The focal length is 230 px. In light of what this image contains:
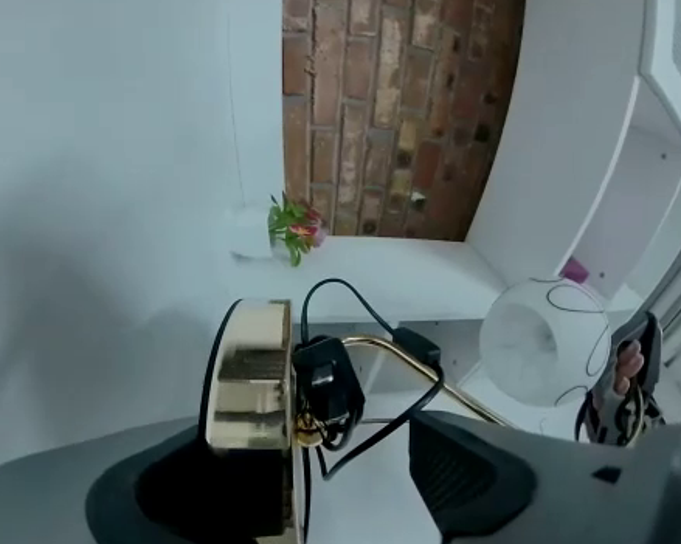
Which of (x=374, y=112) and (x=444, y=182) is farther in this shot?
(x=444, y=182)

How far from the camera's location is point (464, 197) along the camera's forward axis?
568 millimetres

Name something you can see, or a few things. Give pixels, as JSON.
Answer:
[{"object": "brick wall", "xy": [400, 76]}]

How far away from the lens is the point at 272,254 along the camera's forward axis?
1.155 feet

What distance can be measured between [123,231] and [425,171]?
0.566 m

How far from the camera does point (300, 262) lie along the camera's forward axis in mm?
391

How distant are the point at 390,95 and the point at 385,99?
0.014 m

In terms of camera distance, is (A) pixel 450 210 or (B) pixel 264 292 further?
(A) pixel 450 210

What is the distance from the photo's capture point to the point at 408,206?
575 mm

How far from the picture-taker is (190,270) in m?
0.227

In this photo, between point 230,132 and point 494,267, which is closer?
point 230,132

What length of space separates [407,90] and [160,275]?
529 millimetres

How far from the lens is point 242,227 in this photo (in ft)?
1.086

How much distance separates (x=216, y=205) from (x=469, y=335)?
0.563 m

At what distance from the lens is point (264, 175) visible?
407mm

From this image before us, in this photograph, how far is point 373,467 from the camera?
0.471 metres

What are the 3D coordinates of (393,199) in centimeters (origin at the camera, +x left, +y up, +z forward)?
(-12.8, 17.8, 56.0)

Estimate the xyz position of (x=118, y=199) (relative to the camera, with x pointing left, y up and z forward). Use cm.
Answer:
(14.9, 5.5, 12.0)
